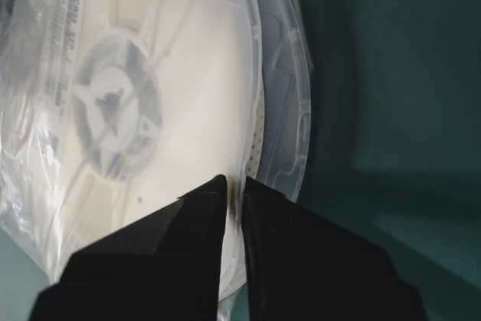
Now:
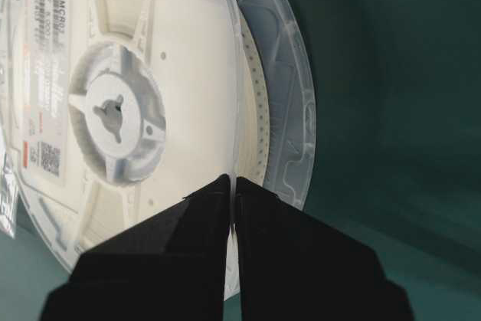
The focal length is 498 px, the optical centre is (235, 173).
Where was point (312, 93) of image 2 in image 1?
moved
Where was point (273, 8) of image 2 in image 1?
moved
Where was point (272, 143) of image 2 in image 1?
moved
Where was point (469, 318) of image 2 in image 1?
out of view
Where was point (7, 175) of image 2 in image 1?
out of view
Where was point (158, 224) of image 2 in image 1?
on the gripper
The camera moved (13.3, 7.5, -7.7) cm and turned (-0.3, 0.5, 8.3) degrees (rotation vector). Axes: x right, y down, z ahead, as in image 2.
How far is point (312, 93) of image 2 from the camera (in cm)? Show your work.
Same point in image 1: it moved, so can't triangulate
Estimated depth ≈ 16.5 cm
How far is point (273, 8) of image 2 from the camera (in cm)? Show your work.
Same point in image 1: it moved, so can't triangulate
Estimated depth ≈ 16.6 cm
